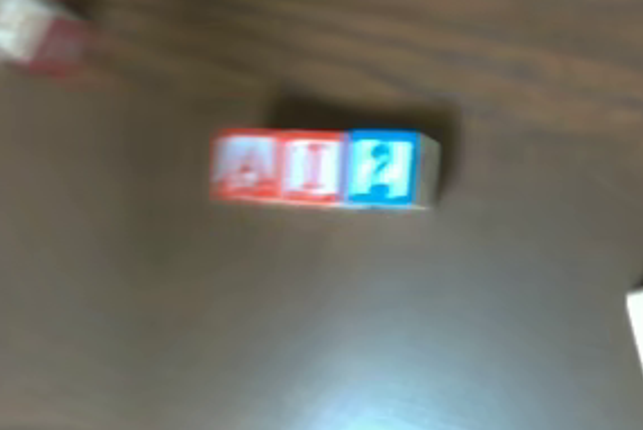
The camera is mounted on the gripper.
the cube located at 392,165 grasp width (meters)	0.037
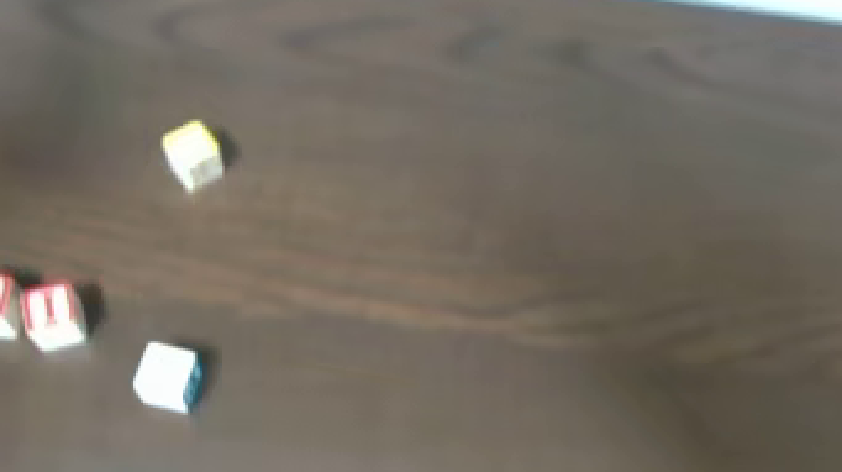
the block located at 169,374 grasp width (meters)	0.040
